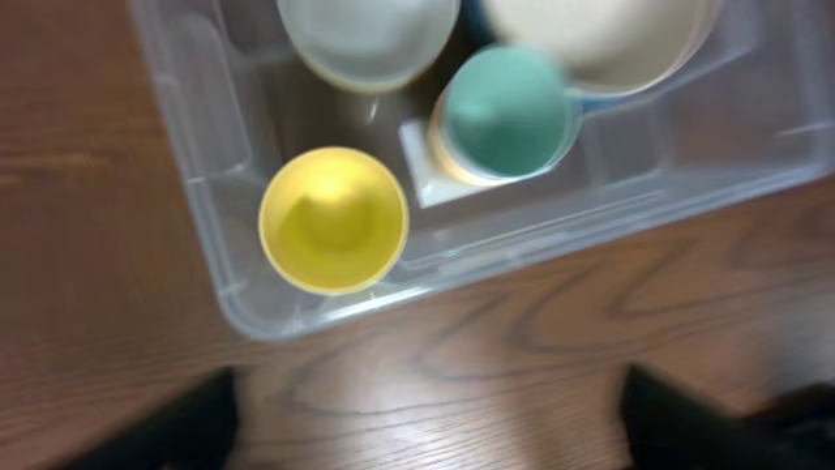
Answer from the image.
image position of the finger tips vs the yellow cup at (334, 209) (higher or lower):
lower
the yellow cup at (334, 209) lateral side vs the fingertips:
left
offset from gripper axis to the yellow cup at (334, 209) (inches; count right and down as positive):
-2, 1
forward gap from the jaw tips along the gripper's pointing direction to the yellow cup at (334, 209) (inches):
6
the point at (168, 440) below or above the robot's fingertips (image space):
below
